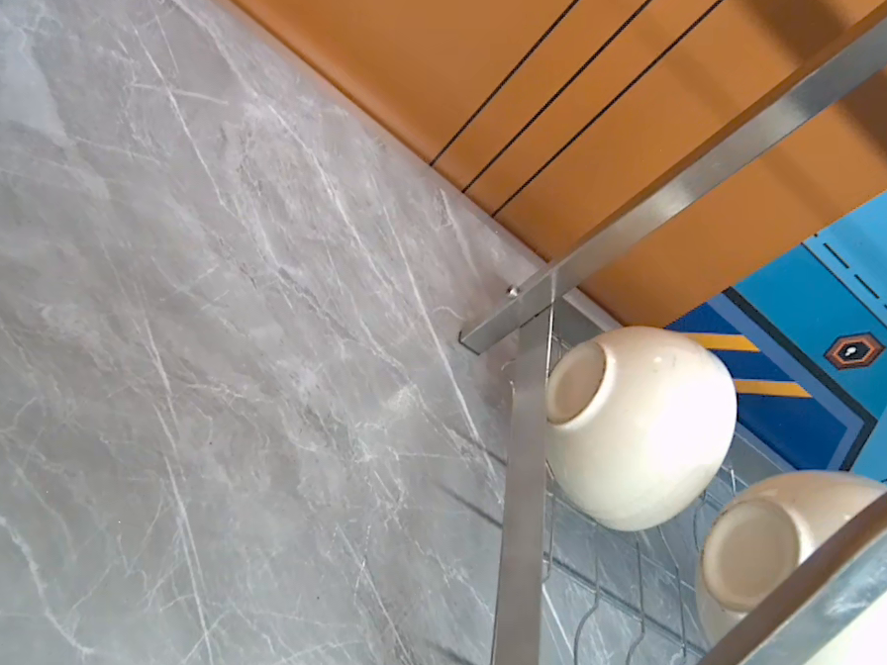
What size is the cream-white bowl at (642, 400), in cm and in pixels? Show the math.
True size ≈ 10.4 cm
Opposite edges: (640, 328), (640, 528)
Size in pixels = 528 - 328 = 200 px
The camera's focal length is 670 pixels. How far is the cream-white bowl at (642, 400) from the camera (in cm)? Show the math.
Distance from the camera = focal length * true size / size in pixels = 670 * 10.4 / 200 = 34.8 cm
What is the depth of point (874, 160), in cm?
50.2
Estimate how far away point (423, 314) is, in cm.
46.0
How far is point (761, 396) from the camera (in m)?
0.682
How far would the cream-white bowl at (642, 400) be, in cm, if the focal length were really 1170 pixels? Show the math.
Distance from the camera = focal length * true size / size in pixels = 1170 * 10.4 / 200 = 60.8 cm
